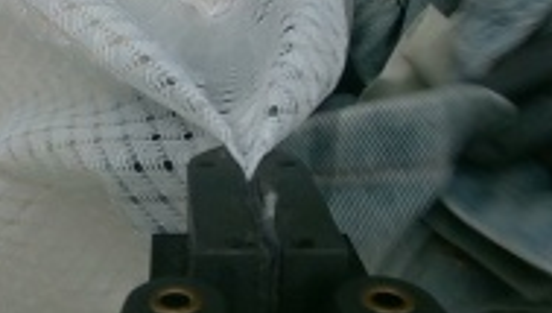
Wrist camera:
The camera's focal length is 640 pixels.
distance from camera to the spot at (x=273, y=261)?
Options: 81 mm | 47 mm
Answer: 81 mm
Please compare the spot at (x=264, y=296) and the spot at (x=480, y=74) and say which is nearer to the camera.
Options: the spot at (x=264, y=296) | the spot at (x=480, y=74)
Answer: the spot at (x=264, y=296)
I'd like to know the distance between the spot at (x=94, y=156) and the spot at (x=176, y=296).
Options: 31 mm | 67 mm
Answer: 67 mm
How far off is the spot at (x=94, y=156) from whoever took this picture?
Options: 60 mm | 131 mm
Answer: 131 mm
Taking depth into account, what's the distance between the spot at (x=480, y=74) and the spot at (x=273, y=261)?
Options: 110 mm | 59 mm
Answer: 110 mm
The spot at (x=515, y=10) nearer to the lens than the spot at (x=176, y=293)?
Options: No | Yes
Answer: No
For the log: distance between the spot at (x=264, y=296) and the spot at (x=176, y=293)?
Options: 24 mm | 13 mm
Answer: 13 mm
